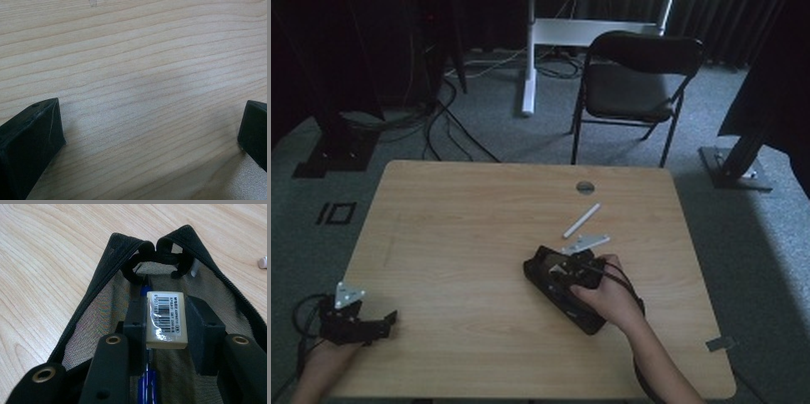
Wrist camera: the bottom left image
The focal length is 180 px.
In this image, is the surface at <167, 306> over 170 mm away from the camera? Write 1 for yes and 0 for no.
0

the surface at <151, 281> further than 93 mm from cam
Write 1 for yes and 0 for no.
1

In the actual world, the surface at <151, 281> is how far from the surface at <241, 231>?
123 mm

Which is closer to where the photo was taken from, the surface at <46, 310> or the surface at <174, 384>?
the surface at <174, 384>

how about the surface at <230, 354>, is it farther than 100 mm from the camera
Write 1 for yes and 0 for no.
0

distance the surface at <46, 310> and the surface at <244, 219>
243 mm

